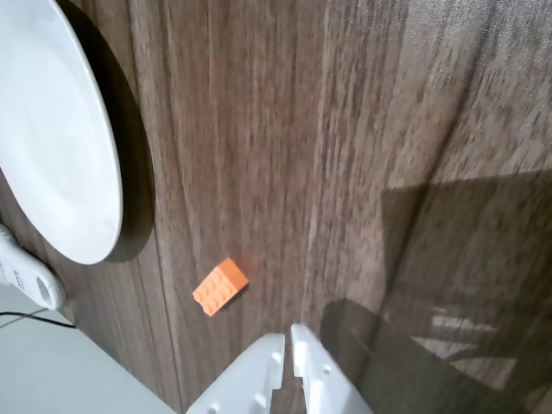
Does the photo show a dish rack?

no

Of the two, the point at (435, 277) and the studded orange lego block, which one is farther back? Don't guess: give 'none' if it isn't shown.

studded orange lego block

